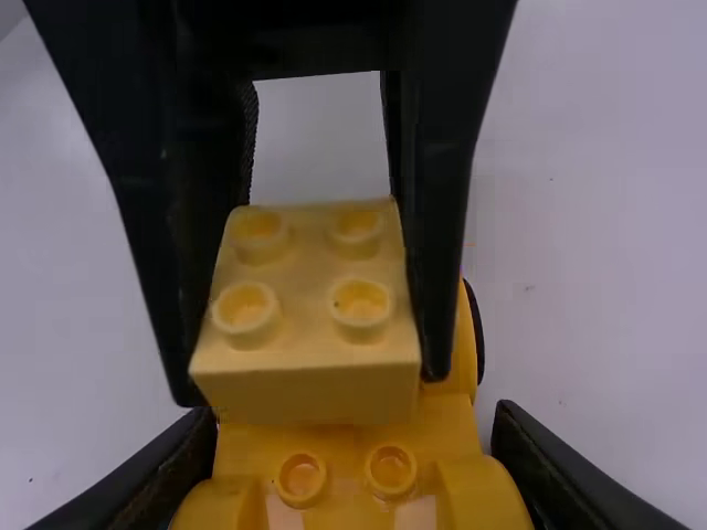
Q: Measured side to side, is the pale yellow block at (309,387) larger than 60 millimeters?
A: no
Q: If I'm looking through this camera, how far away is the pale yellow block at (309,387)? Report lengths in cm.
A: 6.7
